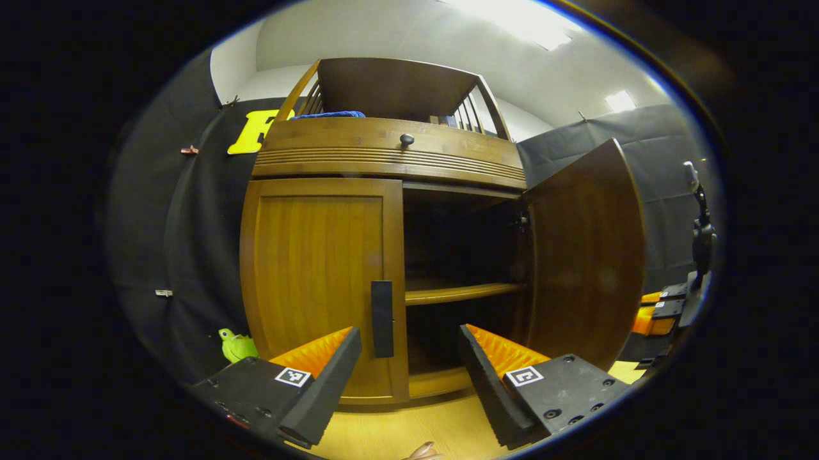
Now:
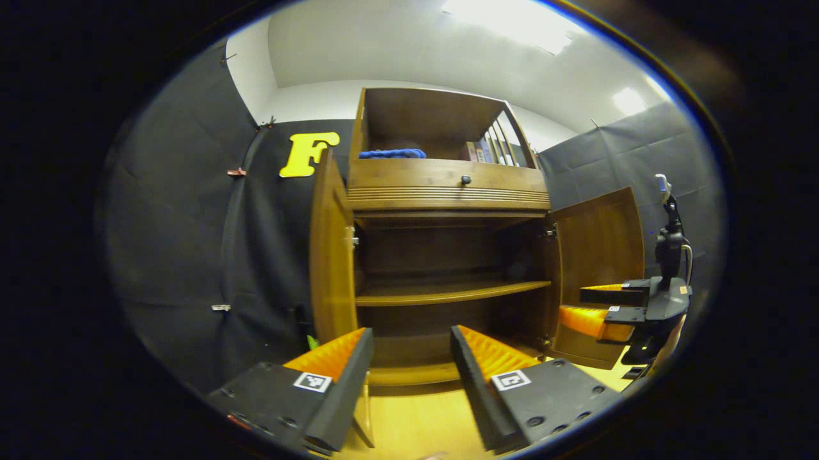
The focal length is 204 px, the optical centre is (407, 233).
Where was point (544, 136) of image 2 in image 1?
[528, 131]
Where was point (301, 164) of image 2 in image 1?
[250, 140]
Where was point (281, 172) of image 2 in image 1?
[230, 149]
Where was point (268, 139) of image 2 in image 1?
[226, 117]
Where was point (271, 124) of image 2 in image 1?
[234, 103]
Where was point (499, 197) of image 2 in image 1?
[454, 166]
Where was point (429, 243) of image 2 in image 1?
hidden
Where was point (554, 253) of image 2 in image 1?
[530, 247]
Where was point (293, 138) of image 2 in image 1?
[249, 115]
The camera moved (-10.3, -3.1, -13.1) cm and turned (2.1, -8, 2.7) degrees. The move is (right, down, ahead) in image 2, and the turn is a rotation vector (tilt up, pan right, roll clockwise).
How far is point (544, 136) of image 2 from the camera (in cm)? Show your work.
Same point in image 1: (528, 131)
Lens distortion: too large to triangulate
Depth by eye ≈ 165.4 cm
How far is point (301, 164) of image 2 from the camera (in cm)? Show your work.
Same point in image 1: (250, 140)
Lens distortion: too large to triangulate
Depth by eye ≈ 89.2 cm
